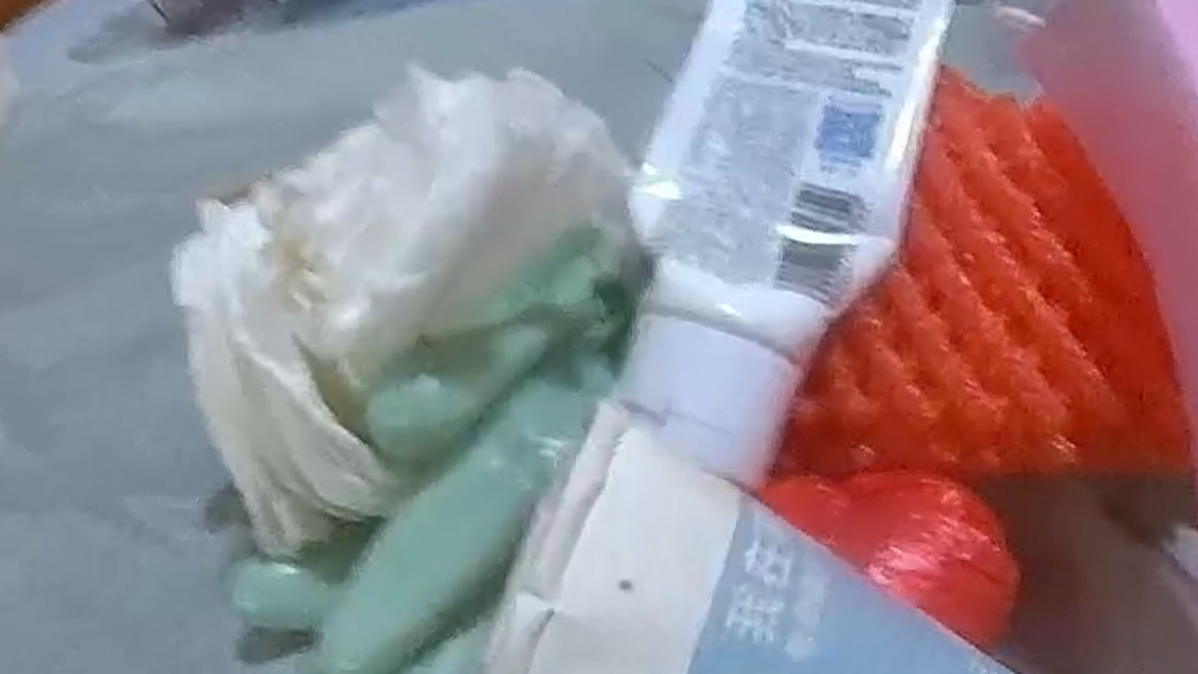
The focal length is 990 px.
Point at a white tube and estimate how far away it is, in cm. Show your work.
Location: (768, 194)
Edges: (666, 107), (905, 206)
Size in the image = √((905 - 666)² + (206 - 107)²) = 259 px
Real size ≈ 4.6 cm
Distance = focal length × real size / size in the image = 990 × 4.6 / 259 = 17.6 cm
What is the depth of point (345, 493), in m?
0.154
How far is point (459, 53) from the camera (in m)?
0.401
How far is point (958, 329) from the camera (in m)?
0.154
